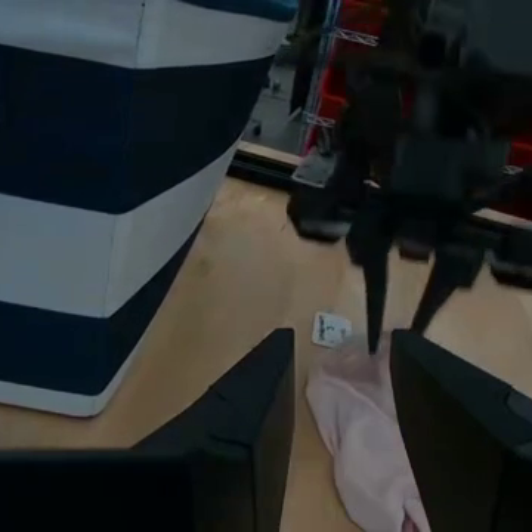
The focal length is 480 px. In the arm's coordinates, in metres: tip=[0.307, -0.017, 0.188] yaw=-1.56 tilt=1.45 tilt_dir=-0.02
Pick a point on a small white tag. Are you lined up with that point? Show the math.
Small white tag: pixel (331, 328)
Spot straight below the gripper: below the picture
Offset right in the picture ≈ 0.061 m
Offset up in the picture ≈ 0.281 m
Picture right, in the arm's axes = (cos(yaw), sin(yaw)) = (cos(-1.56), sin(-1.56)) = (0.011, -1.000)
Picture up, in the arm's axes = (-sin(yaw), cos(yaw)) = (1.000, 0.011)
Move = offset right · picture right + offset up · picture up = 0.061 · (0.011, -1.000) + 0.281 · (1.000, 0.011) = (0.282, -0.058) m
Goal = tip + move = (0.307, -0.017) + (0.282, -0.058) = (0.589, -0.075) m
Distance to move = √(0.282² + (-0.058)²) = 0.288 m
Lined up (within 0.02 m)? 0.288 ≥ 0.02, so no
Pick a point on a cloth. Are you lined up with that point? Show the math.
Cloth: pixel (365, 430)
Spot straight below the gripper: below the picture
Offset right in the picture ≈ 0.082 m
Offset up in the picture ≈ 0.165 m
Picture right, in the arm's axes = (cos(yaw), sin(yaw)) = (cos(-1.56), sin(-1.56)) = (0.011, -1.000)
Picture up, in the arm's axes = (-sin(yaw), cos(yaw)) = (1.000, 0.011)
Move = offset right · picture right + offset up · picture up = 0.082 · (0.011, -1.000) + 0.165 · (1.000, 0.011) = (0.166, -0.080) m
Goal = tip + move = (0.307, -0.017) + (0.166, -0.080) = (0.473, -0.097) m
Distance to move = √(0.166² + (-0.080)²) = 0.184 m
Lined up (within 0.02 m)? 0.184 ≥ 0.02, so no
